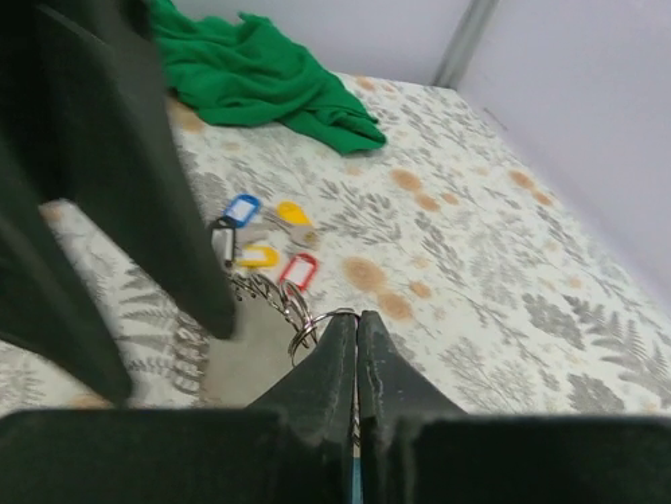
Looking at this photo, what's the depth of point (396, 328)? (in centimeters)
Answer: about 42.5 centimeters
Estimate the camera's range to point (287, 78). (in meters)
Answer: about 0.572 meters
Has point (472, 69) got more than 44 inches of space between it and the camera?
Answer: no
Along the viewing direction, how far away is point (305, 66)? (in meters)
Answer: about 0.580 meters
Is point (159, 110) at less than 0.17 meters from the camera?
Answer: yes
